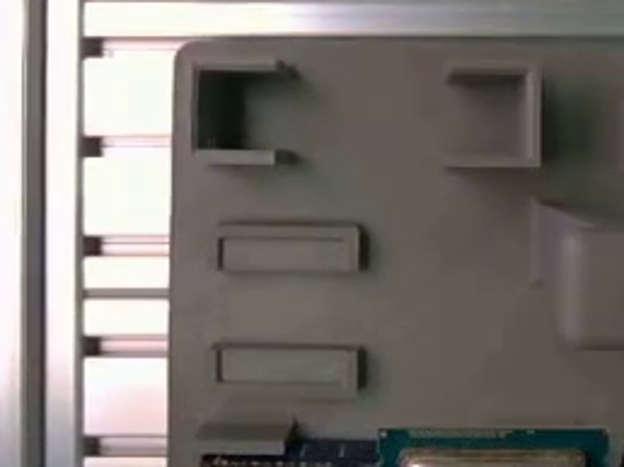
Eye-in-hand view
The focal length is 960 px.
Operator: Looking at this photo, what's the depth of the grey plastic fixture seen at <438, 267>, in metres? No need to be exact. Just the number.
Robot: 0.38
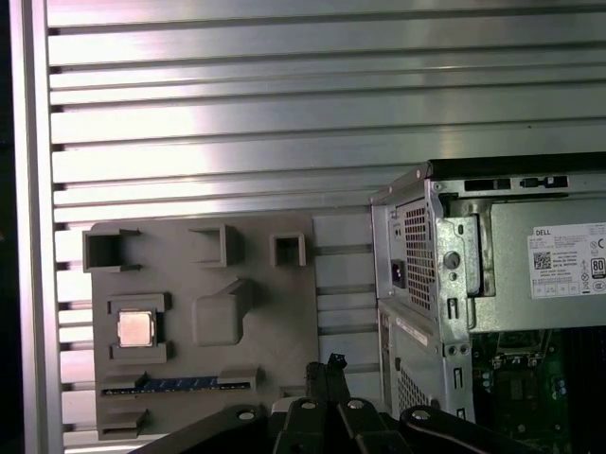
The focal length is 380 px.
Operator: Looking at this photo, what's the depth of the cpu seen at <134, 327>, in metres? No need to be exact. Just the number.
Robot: 0.35
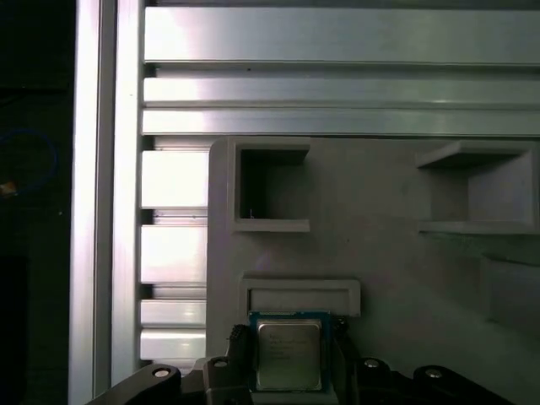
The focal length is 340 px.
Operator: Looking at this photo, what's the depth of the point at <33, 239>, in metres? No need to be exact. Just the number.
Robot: 1.02
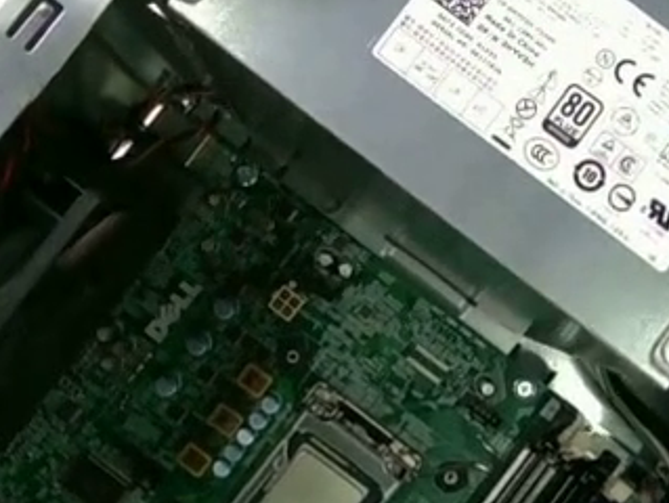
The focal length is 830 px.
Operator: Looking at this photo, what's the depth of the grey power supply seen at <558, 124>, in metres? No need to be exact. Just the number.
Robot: 0.17
